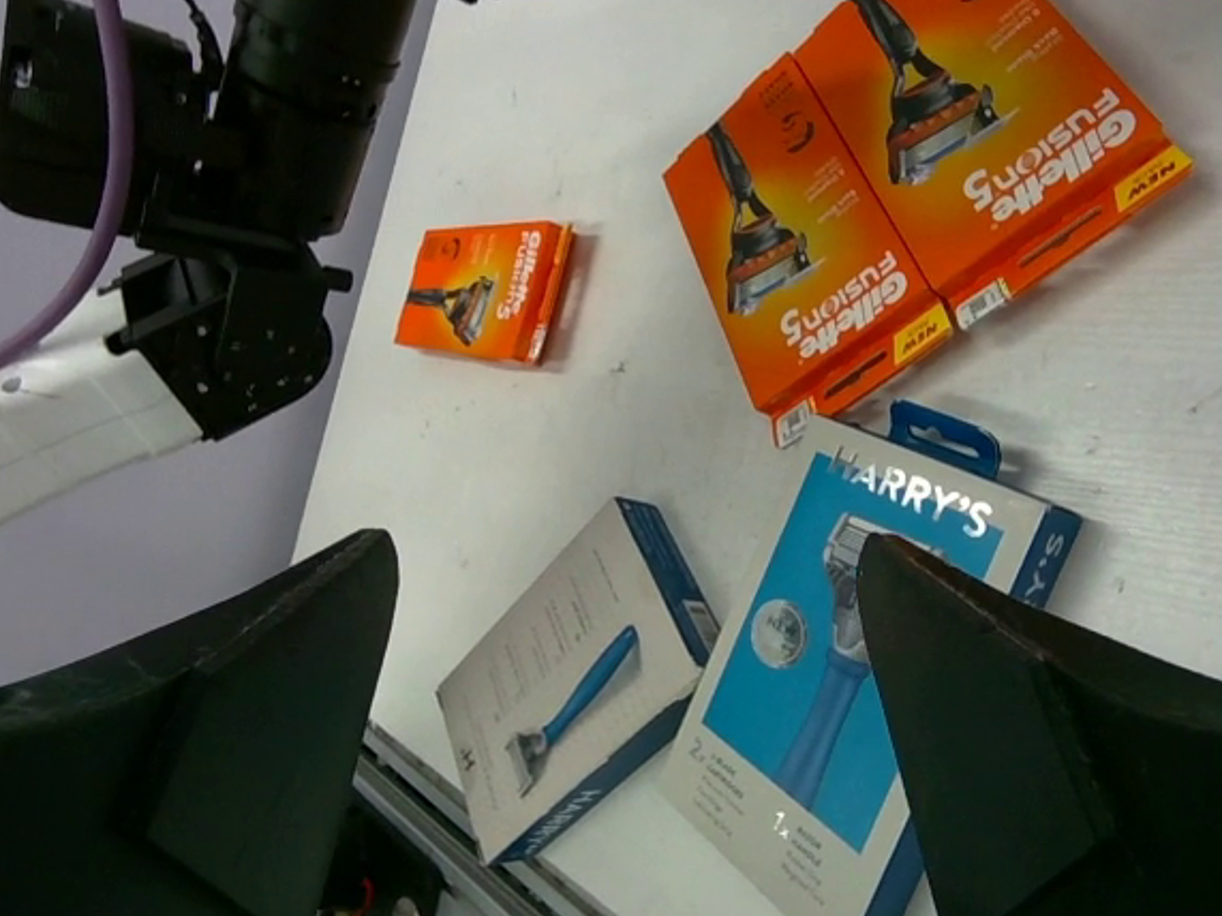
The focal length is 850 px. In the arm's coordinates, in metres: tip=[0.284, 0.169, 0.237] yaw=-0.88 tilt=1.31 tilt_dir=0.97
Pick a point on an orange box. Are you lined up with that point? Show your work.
Orange box: at (1004, 146)
Where the gripper would land if it went straight down: (1088, 622)
Error right in the image ≈ 0.007 m, after correcting for the viewing angle (in raw pixels, the point is left of the landing spot)
Error up in the image ≈ 0.192 m
Image right, in the arm's axes = (cos(yaw), sin(yaw)) = (cos(-0.88), sin(-0.88)) = (0.637, -0.771)
Image up, in the arm's axes = (-sin(yaw), cos(yaw)) = (0.771, 0.637)
Move = error right × image right + error up × image up = 0.007 × (0.637, -0.771) + 0.192 × (0.771, 0.637) = (0.152, 0.117) m
Target = tip + move = (0.284, 0.169) + (0.152, 0.117) = (0.436, 0.286) m
Length of the move = √(0.152² + 0.117²) = 0.192 m
Lined up (within 0.02 m)? 0.192 ≥ 0.02, so no
